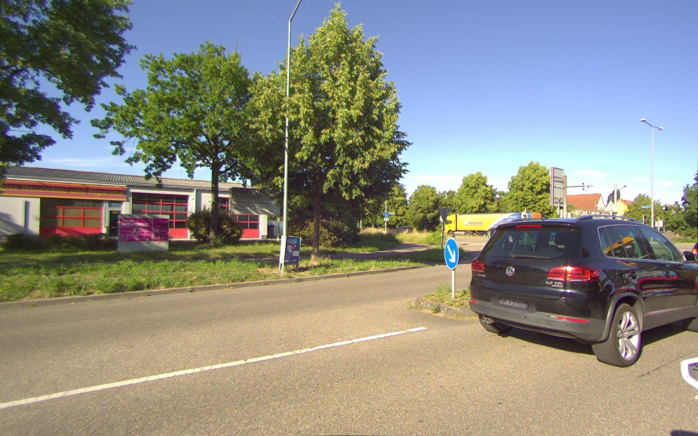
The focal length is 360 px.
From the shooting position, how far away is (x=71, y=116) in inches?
382

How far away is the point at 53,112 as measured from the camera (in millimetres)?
9039

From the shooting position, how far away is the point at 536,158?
61815 mm

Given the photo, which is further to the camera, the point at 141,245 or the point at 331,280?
the point at 141,245

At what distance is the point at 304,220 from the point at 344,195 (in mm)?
9860

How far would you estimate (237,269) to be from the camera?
10.9m

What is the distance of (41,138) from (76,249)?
4802 mm

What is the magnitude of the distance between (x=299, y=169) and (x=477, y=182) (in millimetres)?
62960

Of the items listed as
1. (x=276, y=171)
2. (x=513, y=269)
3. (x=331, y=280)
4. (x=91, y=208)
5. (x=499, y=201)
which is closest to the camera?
(x=513, y=269)

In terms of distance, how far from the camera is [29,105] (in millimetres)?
8607

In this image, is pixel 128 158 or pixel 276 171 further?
pixel 128 158

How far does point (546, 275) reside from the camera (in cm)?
407

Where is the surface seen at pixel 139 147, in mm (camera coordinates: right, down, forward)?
(-9101, -3012, 15326)

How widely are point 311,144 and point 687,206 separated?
7747 centimetres

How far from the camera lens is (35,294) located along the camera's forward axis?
7.57m

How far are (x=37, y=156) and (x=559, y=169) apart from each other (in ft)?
124

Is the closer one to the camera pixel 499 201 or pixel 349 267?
pixel 349 267

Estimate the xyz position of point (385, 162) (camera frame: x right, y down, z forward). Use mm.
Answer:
(1256, -2069, 13351)

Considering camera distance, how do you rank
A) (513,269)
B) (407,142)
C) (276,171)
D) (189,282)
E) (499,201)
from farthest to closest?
(499,201)
(407,142)
(276,171)
(189,282)
(513,269)

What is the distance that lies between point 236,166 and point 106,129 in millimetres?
6194

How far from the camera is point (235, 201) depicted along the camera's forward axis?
22157 millimetres

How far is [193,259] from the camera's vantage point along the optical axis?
42.7ft

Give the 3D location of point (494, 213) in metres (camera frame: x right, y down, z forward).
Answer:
(23.27, -1.10, 58.17)
